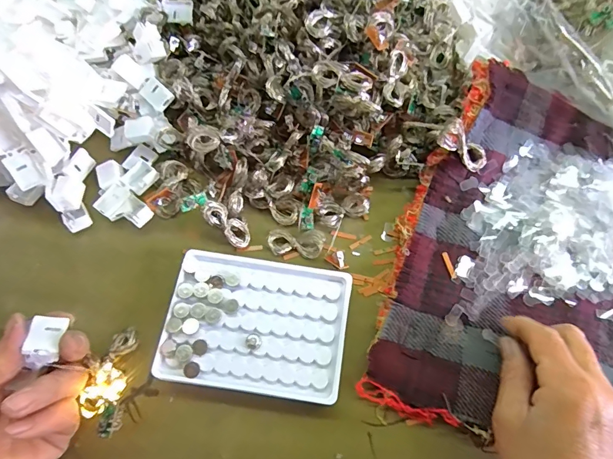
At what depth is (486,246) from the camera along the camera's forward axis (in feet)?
1.050

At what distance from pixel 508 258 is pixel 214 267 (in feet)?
0.759

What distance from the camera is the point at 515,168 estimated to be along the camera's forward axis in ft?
1.129

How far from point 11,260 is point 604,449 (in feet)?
1.403

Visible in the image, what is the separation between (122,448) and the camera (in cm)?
29.4

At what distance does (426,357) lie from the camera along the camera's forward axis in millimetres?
297

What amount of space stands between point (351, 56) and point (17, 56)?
0.241 metres

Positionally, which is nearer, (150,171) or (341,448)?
(341,448)

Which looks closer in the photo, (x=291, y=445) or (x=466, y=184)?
(x=291, y=445)

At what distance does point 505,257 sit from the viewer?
0.317 meters

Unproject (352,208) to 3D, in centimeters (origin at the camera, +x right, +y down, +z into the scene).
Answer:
(4.1, -1.8, 35.0)

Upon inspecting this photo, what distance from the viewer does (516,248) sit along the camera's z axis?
0.318m

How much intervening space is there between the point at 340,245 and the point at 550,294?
6.72 inches

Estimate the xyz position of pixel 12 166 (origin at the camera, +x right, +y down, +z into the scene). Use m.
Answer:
(-0.221, -0.048, 0.323)

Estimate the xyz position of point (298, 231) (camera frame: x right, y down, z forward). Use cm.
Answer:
(-0.6, 0.2, 34.6)

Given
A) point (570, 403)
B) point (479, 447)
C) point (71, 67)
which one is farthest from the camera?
point (71, 67)

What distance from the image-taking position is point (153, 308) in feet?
1.086

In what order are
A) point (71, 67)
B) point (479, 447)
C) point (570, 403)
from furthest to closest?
point (71, 67) → point (479, 447) → point (570, 403)

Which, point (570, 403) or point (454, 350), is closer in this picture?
point (570, 403)

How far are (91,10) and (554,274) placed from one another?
0.432 metres

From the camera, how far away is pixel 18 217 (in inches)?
13.91

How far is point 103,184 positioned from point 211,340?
0.536ft

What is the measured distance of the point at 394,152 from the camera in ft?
1.124
